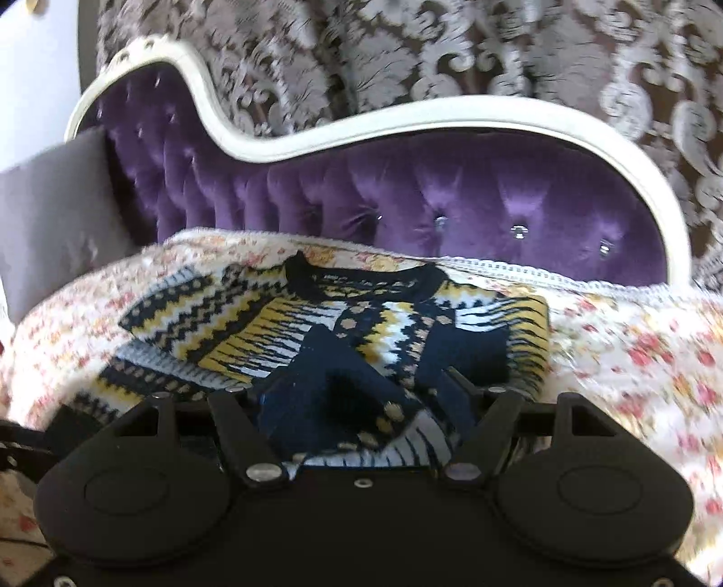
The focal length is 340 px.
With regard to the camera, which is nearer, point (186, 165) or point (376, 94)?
point (376, 94)

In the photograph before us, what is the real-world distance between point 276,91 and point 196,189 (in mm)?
260

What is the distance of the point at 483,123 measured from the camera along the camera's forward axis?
33.0 centimetres

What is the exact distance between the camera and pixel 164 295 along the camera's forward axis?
33.3 cm

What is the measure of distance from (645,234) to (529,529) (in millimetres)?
368

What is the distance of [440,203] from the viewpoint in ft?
1.210

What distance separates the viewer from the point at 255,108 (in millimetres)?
530

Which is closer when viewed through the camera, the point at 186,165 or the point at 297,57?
the point at 297,57

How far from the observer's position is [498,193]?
32.9 cm

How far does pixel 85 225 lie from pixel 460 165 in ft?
2.333

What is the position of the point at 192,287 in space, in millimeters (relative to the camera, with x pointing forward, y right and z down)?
(357, -203, -10)

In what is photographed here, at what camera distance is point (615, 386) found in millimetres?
193

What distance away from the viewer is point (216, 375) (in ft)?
0.808

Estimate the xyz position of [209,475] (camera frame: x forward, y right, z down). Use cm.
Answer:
(5.2, -2.9, 3.3)

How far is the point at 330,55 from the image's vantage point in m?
0.423

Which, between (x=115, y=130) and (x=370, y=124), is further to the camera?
(x=115, y=130)

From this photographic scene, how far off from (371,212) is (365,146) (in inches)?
3.58

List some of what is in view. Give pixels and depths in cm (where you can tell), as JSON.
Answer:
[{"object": "sweater", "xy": [344, 325], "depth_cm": 27.9}, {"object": "purple tufted headboard", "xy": [452, 199], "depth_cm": 35.9}, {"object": "grey cushion", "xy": [50, 217]}]
